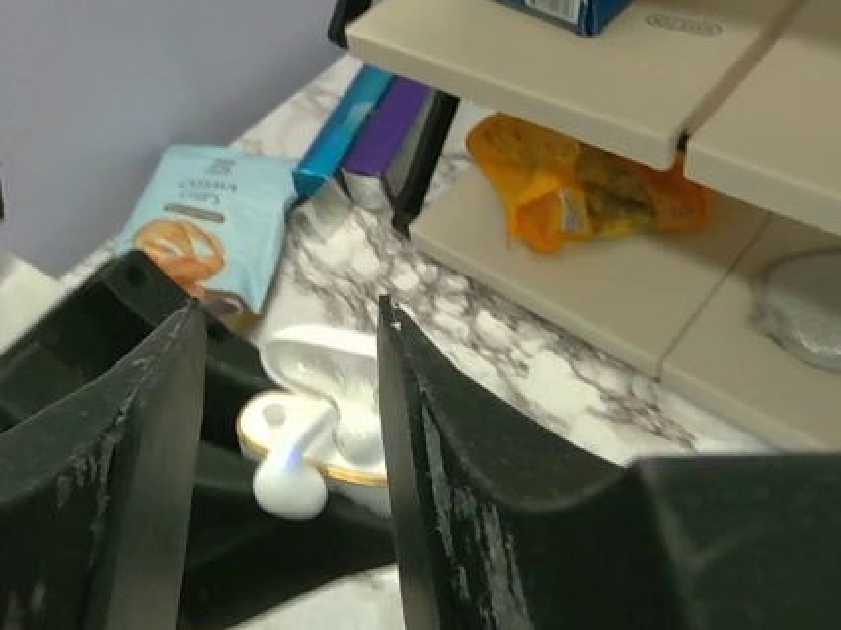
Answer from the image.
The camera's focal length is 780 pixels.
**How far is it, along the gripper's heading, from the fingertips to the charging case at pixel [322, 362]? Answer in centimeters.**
Around 3.1 centimeters to go.

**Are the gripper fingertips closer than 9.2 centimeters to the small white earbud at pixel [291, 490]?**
yes

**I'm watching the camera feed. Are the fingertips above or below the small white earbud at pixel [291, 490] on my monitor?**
The fingertips appear above the small white earbud at pixel [291, 490] in the picture.

